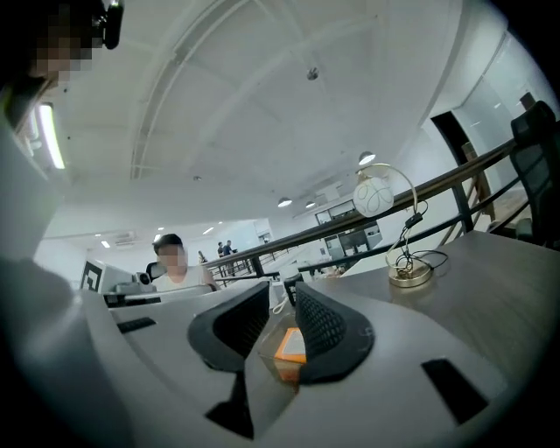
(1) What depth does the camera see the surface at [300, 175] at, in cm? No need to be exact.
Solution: In this image, the depth of the surface at [300, 175] is roughly 489cm.
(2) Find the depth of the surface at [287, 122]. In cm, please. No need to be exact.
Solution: The range from the camera to the surface at [287, 122] is 271cm.
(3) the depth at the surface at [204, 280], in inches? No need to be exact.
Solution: The surface at [204, 280] is at a depth of 32in.
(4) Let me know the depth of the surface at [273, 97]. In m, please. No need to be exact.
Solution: The surface at [273, 97] has a depth from the camera of 2.08m.
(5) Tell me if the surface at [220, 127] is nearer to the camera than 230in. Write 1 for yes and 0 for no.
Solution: 1
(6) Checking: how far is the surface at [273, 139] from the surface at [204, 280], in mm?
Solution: Straight-line distance, the surface at [273, 139] to the surface at [204, 280]: 3424mm.
